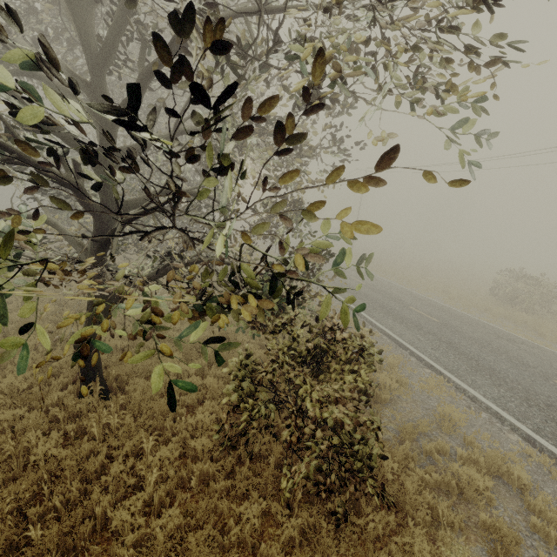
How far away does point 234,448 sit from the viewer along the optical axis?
5172 mm

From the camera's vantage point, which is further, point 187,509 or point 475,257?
point 475,257

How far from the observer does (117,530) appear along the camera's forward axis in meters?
4.12

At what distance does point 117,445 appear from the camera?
5215mm

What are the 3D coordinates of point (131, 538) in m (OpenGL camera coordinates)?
(-2.14, -3.78, -4.05)

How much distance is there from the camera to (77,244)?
621 cm

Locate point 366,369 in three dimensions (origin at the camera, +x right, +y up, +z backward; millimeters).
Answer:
(1515, -1560, -4777)

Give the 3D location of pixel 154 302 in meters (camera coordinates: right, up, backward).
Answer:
(-1.17, -0.22, -2.62)

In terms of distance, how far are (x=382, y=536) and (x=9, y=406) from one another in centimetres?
783

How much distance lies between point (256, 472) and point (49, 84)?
8.74 m

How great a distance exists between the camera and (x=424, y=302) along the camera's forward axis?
1806cm

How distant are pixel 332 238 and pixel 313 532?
4515 mm

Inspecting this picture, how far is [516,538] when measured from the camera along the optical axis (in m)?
4.42

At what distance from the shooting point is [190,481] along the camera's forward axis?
510 centimetres

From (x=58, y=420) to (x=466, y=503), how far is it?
8310 millimetres

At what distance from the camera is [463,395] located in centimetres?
838

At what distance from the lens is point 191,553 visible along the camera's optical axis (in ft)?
12.4

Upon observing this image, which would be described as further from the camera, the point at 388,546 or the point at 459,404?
the point at 459,404

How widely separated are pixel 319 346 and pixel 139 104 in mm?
4574

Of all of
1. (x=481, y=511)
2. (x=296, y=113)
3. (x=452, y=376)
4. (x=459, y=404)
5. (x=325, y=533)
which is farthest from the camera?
(x=452, y=376)

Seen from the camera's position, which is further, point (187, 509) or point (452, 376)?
point (452, 376)

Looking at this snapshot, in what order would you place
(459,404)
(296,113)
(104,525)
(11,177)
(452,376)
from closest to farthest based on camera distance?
(11,177)
(104,525)
(296,113)
(459,404)
(452,376)
